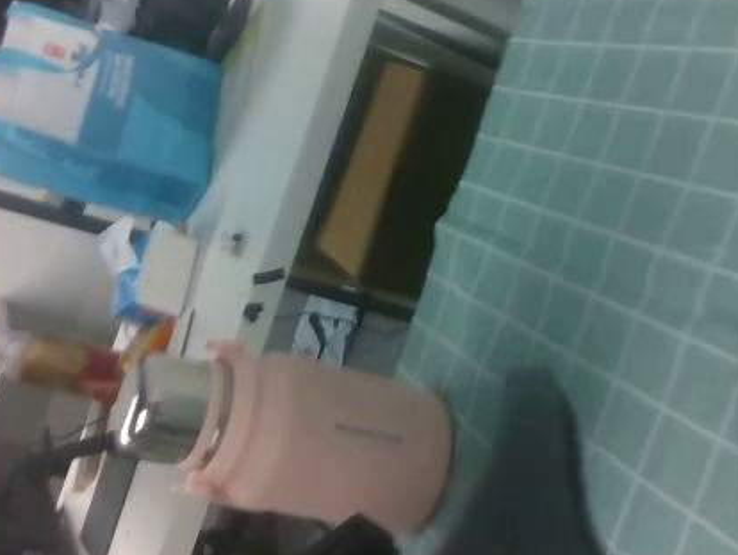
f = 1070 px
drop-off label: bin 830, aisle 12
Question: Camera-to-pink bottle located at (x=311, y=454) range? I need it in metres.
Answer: Looks like 0.74 m.

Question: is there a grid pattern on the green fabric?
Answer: yes, pale grid lines

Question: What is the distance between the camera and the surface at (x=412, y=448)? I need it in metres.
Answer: About 0.78 m from the camera.

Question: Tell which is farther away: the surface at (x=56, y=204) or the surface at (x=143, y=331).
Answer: The surface at (x=56, y=204), I'd say.

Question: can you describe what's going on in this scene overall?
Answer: it's a blurry, tilted view of an indoor space, with a pale pink flask with a shiny metal top up close. a green checked cloth fills the right side, and a light-coloured surface on the left holds a bright blue package and a tissue box. dark gripper parts show along the bottom edge.

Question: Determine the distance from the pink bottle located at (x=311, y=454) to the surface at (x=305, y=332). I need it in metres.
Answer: I'd say 2.30 m.

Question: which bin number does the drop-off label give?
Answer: bin 830

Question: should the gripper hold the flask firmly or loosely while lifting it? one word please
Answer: firmly

